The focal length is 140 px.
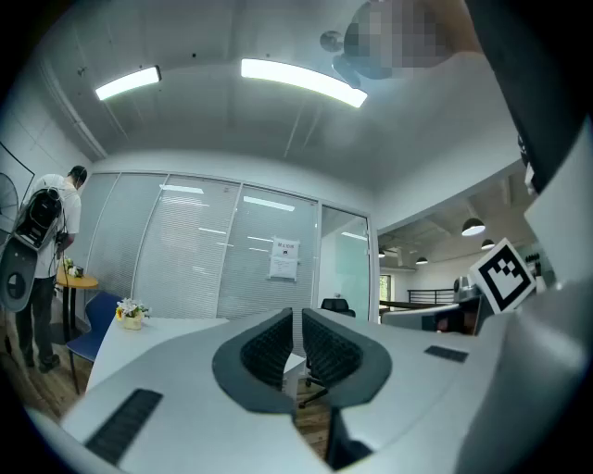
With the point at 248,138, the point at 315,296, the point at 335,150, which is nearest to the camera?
the point at 315,296

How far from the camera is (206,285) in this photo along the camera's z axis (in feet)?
4.447

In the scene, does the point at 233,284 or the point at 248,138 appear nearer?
the point at 233,284

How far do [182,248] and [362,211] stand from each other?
270.7 centimetres

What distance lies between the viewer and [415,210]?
5.064 ft

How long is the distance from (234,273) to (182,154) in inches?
84.56

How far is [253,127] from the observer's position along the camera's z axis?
7.187ft

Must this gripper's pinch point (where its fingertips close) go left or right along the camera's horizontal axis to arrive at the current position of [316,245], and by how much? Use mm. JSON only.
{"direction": "right", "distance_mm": 244}

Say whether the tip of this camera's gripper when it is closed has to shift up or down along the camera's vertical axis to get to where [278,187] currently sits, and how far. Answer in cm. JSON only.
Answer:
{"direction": "up", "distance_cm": 77.8}

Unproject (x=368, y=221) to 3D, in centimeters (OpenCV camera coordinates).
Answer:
(122.3, -27.3, 225.9)

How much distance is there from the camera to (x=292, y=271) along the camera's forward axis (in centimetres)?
166.8

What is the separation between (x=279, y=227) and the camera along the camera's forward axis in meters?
1.788

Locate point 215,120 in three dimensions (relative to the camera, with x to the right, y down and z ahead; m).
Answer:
(-1.600, -2.280, 2.015)

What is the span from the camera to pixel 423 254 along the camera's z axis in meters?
4.285

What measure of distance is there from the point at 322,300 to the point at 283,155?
7.658 feet

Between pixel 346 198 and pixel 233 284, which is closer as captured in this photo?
pixel 233 284

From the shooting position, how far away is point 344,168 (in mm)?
2450

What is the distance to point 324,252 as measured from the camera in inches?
75.96

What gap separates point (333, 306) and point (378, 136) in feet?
10.027

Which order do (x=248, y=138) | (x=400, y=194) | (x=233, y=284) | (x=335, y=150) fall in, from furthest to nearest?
(x=335, y=150) → (x=248, y=138) → (x=400, y=194) → (x=233, y=284)

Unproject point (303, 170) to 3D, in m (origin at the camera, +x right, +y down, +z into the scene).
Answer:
(0.097, -1.106, 2.181)

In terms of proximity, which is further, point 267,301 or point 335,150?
point 335,150

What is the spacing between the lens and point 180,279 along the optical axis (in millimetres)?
1284

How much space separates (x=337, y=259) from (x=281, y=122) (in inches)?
103.24

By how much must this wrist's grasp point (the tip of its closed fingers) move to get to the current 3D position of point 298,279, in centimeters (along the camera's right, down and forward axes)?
(0.7, 45.9, 155.8)

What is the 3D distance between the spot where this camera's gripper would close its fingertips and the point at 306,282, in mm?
1654

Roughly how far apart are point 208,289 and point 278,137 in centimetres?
267.9
